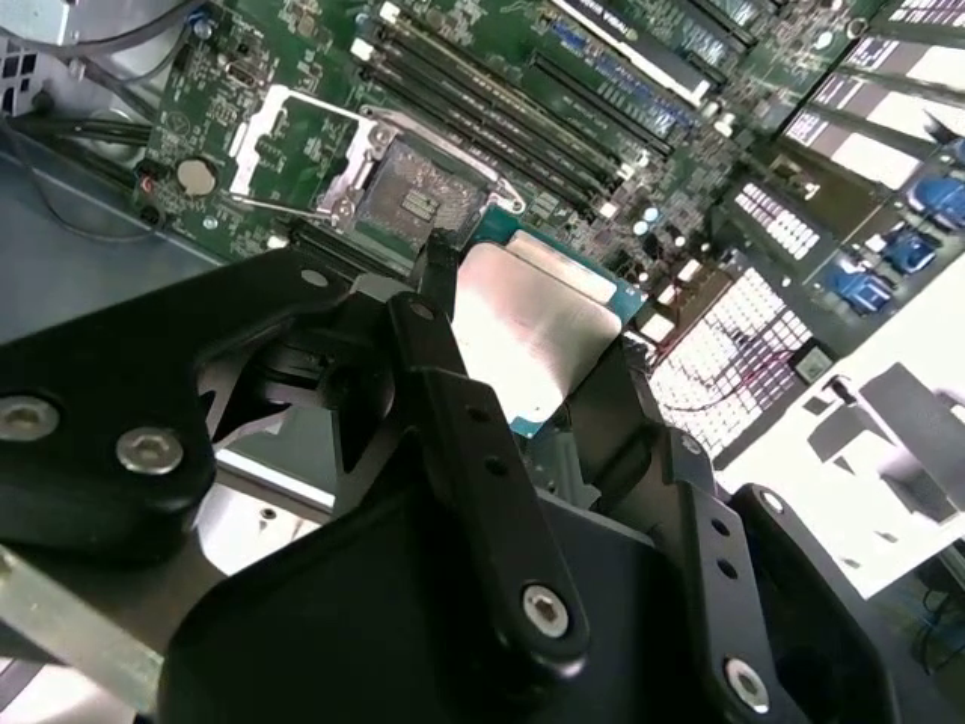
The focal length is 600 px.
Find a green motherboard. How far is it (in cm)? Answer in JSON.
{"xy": [377, 121], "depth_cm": 31.1}
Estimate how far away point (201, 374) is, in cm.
7.9
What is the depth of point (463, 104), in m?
0.310
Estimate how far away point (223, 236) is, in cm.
35.2
